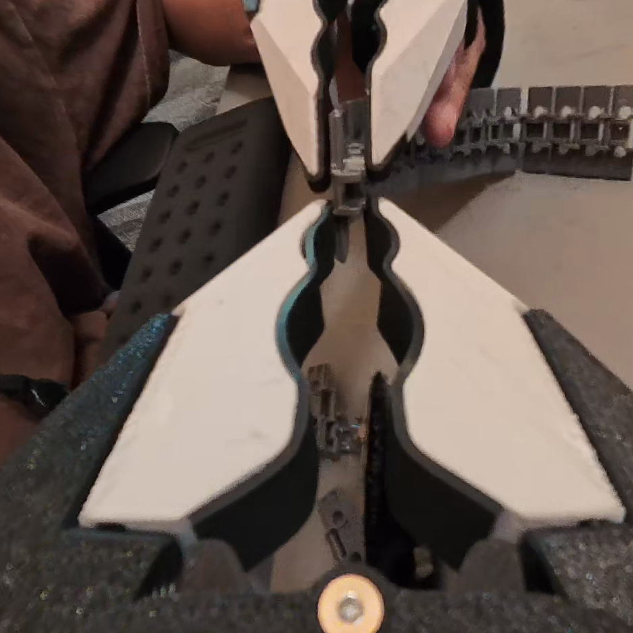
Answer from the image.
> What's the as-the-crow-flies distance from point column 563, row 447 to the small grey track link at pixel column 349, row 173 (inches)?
Roughly 3.5 in.
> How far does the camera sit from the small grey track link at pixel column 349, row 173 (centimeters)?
The small grey track link at pixel column 349, row 173 sits about 13.7 cm away.
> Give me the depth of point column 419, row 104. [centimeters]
Maybe 14.1 cm.
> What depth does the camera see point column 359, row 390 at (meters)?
Point column 359, row 390 sits about 0.244 m away.
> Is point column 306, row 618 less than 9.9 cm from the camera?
yes
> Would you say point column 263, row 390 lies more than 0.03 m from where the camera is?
yes
